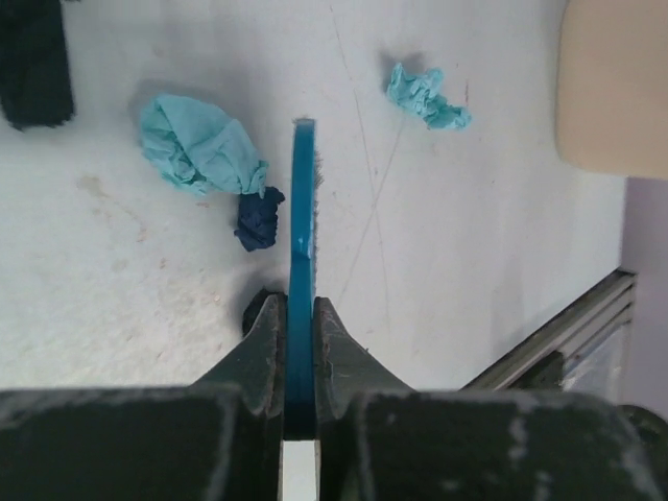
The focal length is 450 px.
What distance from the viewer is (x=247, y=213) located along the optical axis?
9.58 inches

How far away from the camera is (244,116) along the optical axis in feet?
0.796

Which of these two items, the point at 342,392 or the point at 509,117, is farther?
the point at 509,117

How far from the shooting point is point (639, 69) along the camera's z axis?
0.380 metres

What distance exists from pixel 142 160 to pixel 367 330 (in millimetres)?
201

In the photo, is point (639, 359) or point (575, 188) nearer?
point (575, 188)

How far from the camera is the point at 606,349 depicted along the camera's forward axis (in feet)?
2.142

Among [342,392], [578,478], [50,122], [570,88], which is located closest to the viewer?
[578,478]

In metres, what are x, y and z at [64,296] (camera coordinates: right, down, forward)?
(-0.126, 0.022, 0.202)

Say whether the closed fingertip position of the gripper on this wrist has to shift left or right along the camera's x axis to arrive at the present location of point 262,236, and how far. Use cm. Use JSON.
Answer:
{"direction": "left", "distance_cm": 3.0}

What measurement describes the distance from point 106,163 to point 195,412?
7.95 inches

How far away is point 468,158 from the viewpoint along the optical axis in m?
0.374

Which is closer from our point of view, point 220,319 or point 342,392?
point 342,392

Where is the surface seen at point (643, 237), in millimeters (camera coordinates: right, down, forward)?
(428, -18, 641)

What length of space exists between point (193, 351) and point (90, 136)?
4.93 inches

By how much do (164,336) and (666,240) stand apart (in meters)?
0.662

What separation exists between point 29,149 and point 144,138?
0.048 metres

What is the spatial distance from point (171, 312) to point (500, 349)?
0.354 metres

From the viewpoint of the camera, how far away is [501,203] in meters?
0.418

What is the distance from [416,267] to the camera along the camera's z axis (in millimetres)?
359

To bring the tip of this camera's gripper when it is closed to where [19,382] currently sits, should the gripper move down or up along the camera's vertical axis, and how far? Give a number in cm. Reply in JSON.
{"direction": "down", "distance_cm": 4.2}

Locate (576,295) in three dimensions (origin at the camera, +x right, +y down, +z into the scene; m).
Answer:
(0.296, 0.056, 0.562)

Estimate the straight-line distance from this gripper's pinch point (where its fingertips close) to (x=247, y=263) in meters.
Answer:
0.121

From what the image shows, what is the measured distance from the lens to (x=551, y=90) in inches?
17.01

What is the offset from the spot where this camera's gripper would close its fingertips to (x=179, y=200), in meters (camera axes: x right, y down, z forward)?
(-0.071, -0.044, 0.079)

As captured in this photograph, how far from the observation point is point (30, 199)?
0.612 ft

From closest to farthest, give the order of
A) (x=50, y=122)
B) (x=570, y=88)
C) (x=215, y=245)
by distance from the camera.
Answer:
(x=50, y=122) → (x=215, y=245) → (x=570, y=88)
